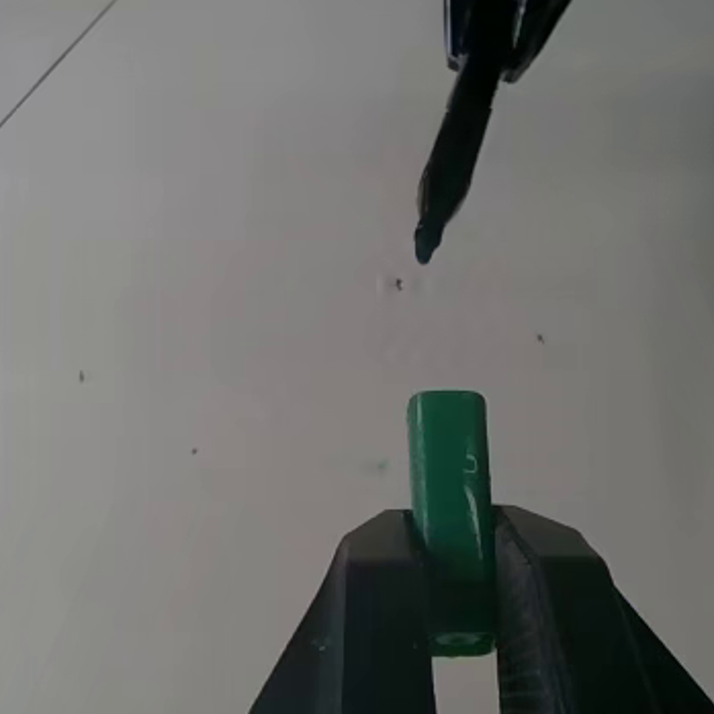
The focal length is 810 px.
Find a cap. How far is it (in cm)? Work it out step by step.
Location: (449, 502)
Opposite edges: (443, 392), (463, 655)
Size in the image = √((463 − 443)² + (655 − 392)²) = 264 px
Actual size ≈ 3.3 cm
Depth = focal length × actual size ÷ size in the image = 810 × 3.3 ÷ 264 = 10.1 cm
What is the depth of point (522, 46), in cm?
16.6
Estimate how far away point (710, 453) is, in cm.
19.3
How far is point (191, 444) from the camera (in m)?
0.202
